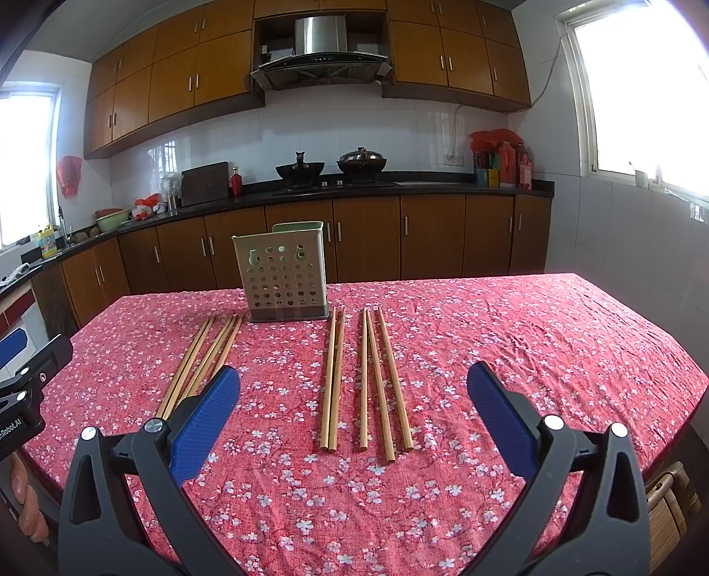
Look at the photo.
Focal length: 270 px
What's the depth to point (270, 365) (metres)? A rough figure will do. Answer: approx. 0.32 metres
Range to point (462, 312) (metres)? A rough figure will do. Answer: approx. 0.42 metres
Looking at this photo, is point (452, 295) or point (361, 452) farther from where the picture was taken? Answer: point (452, 295)
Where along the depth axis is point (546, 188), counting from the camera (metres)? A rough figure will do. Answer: approx. 1.52 metres
